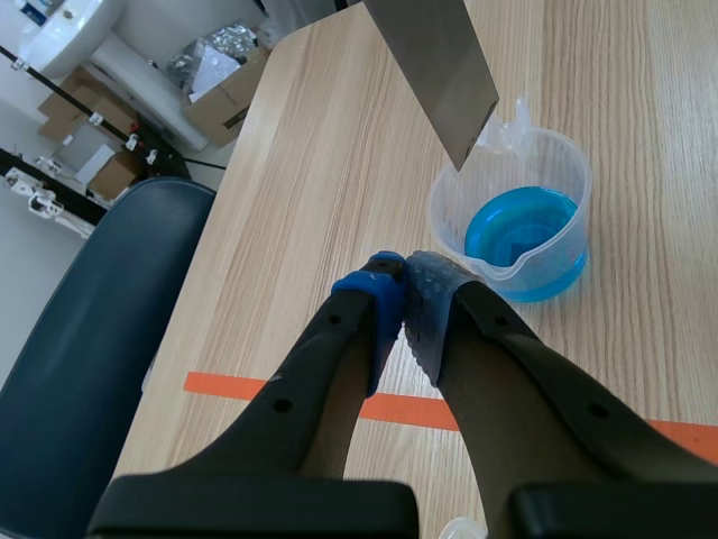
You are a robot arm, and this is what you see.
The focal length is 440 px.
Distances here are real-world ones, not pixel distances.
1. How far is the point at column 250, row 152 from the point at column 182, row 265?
17.2cm
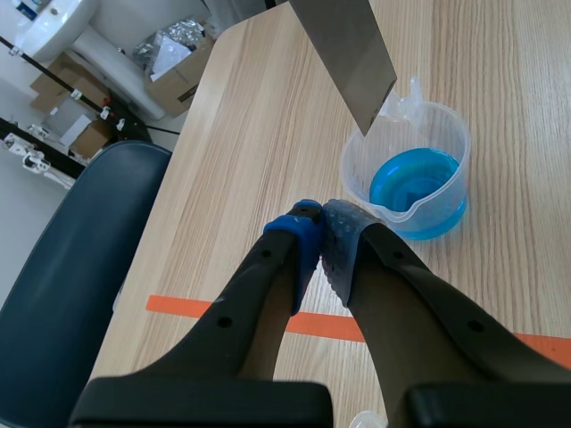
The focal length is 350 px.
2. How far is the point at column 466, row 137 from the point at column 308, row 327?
20.5cm
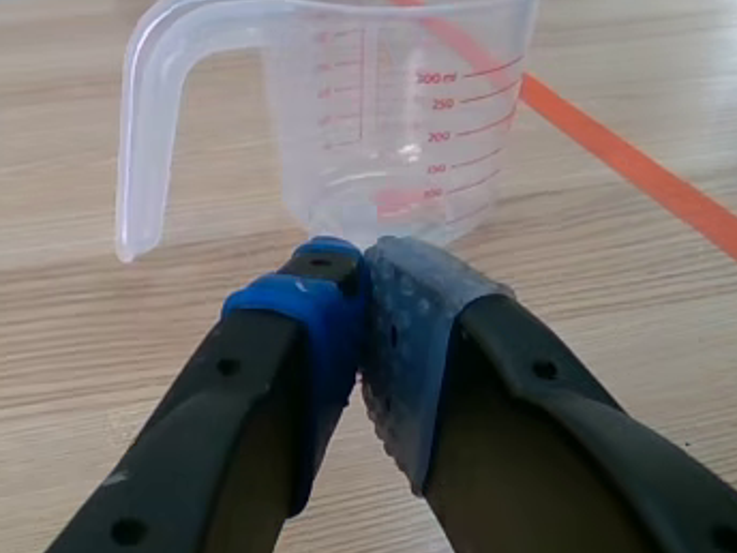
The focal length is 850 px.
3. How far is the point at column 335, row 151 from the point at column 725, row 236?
14.3cm
